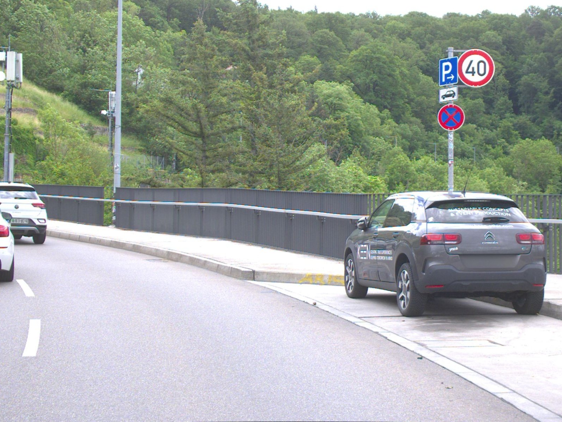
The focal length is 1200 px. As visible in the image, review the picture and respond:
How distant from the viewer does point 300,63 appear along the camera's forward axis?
48.5 meters

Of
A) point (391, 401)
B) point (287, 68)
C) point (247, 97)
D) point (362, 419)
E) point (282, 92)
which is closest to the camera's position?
point (362, 419)

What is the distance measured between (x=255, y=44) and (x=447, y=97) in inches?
1122

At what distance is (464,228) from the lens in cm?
1388

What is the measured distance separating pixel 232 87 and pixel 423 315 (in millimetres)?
39507

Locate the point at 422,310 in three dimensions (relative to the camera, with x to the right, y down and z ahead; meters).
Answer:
(1.66, 1.16, 14.10)

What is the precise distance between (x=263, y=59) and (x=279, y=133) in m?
7.63

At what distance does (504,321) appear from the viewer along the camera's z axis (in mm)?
14055

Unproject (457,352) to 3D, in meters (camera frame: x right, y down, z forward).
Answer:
(1.65, 1.31, 11.22)

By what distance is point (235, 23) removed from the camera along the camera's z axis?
46880 millimetres

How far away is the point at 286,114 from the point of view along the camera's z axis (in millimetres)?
40803

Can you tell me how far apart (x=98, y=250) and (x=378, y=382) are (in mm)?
19355

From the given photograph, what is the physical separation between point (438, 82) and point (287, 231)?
9064 mm

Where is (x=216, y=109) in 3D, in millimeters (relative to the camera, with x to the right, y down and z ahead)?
(-2763, -4306, 51680)

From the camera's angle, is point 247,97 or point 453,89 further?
point 247,97

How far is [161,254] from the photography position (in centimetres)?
2693

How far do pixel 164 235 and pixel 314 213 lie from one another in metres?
8.12

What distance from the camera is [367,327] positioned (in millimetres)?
13399

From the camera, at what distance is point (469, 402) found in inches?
342

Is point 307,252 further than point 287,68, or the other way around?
point 287,68

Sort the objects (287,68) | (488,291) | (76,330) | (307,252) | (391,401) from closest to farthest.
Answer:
(391,401), (76,330), (488,291), (307,252), (287,68)

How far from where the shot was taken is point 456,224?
14006 millimetres

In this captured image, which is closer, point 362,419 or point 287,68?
point 362,419
